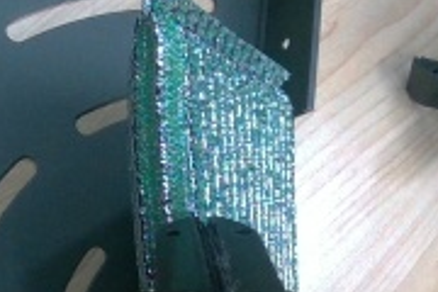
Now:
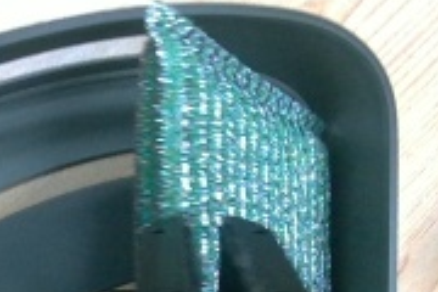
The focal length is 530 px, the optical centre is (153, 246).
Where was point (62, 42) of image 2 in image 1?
out of view
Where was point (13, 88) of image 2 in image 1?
out of view
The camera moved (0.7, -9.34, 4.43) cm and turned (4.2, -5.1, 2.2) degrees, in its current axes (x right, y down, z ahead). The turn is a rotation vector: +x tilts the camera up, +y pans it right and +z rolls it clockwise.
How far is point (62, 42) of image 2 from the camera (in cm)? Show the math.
Match in image 1: out of view, so can't triangulate
Depth by eye: about 13.6 cm
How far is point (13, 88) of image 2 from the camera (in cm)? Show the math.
Match in image 1: out of view, so can't triangulate
Depth by eye: about 15.7 cm
